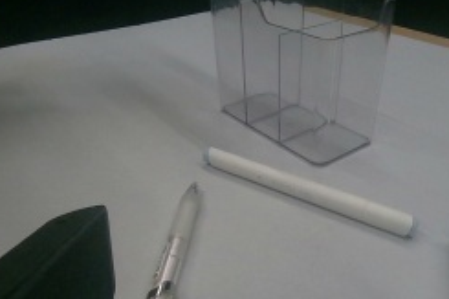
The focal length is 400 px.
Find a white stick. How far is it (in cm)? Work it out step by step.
Position in the image: (328, 199)
Opposite edges: (206, 154), (413, 228)
Apparent size = sqrt((413 - 206)**2 + (228 - 154)**2) = 220 px
True size ~ 13.9 cm
Depth = focal length * true size / apparent size = 400 * 13.9 / 220 = 25.3 cm
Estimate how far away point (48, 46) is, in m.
0.521
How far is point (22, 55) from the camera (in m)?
0.496
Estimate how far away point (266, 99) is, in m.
0.290
